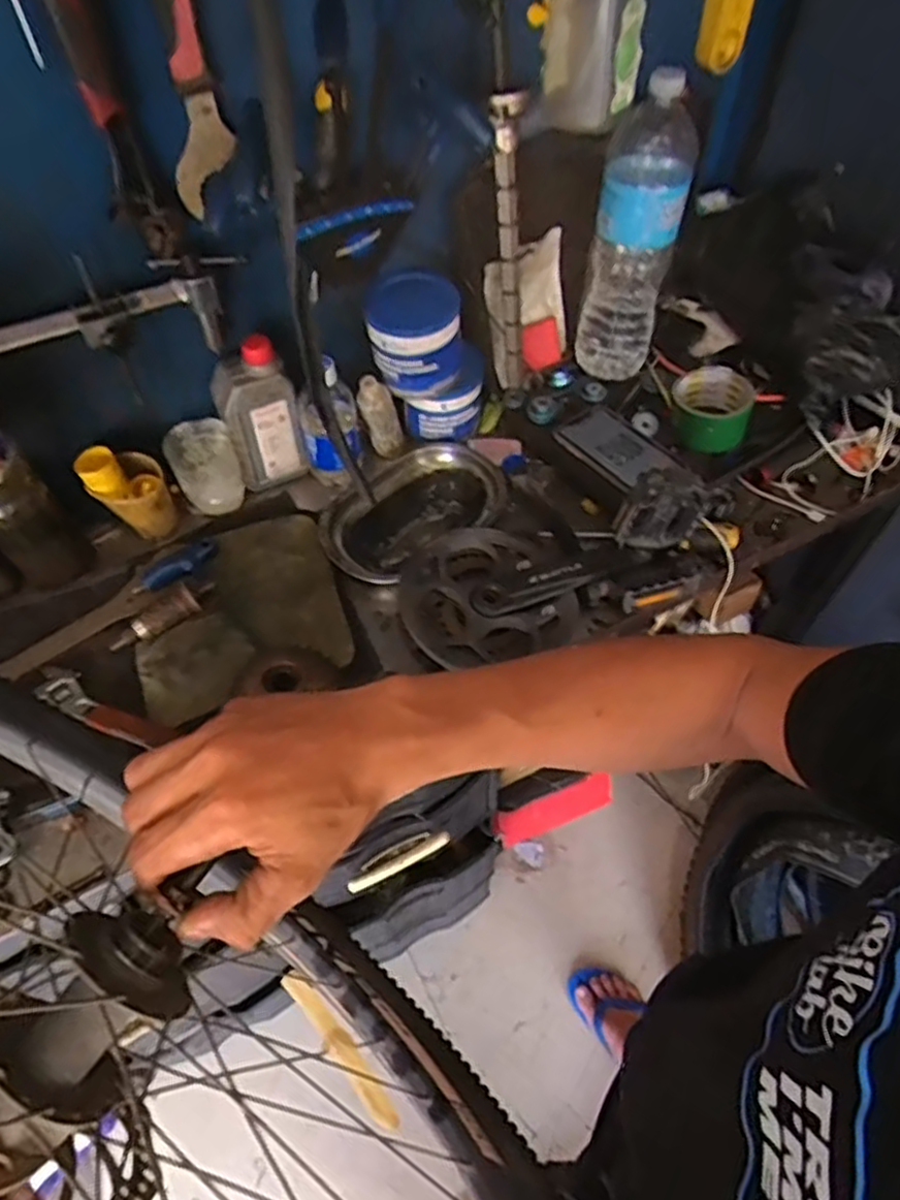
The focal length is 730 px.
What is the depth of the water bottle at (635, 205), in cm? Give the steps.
Edges: (676, 66), (598, 381)
Real span ≈ 36.5 cm
Span in the image = √((676 − 598)² + (381 − 66)²) = 325 px
Depth = focal length × real span ÷ span in the image = 730 × 36.5 ÷ 325 = 82.0 cm
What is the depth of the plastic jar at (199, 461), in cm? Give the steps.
Edges: (187, 421), (224, 515)
Real span ≈ 11.5 cm
Span in the image = √((224 − 187)² + (515 − 421)²) = 101 px
Depth = focal length × real span ÷ span in the image = 730 × 11.5 ÷ 101 = 83.1 cm
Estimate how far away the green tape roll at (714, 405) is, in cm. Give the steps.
Edges: (714, 365), (714, 455)
Real span ≈ 10.3 cm
Span in the image = 455 − 365 = 90 px
Depth = focal length × real span ÷ span in the image = 730 × 10.3 ÷ 90 = 83.5 cm
